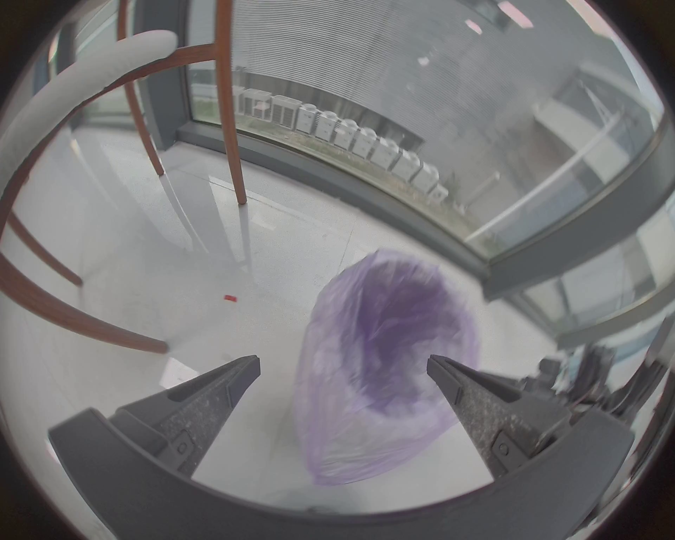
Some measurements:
### Can you tell me which is farther away, pixel (x=273, y=332) or pixel (x=496, y=280)?
Pixel (x=496, y=280)

### How far does pixel (x=187, y=364) lie from the point of view of this shot?
28.9 cm

### How far back from the lens is pixel (x=304, y=139)?
50.8 cm

### Is the separation between pixel (x=496, y=261) and the camera under 49 cm? True or false?
False

### Find the depth of pixel (x=188, y=262).
36.7 cm

### What's the depth to pixel (x=308, y=146)?
52.8 cm

### Estimate the distance that separates pixel (x=273, y=332) and pixel (x=187, y=364).
20.3 cm

